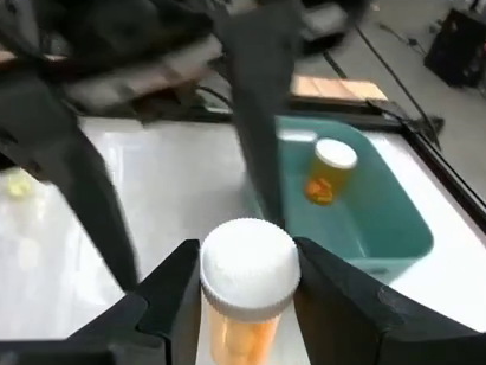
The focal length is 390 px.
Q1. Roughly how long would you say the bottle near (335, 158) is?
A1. Around 74 mm, longest side.

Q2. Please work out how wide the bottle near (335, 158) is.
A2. That'd be about 43 mm.

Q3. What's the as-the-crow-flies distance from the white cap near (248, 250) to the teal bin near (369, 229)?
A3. Around 349 mm.

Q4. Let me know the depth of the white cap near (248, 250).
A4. About 97 mm from the camera.

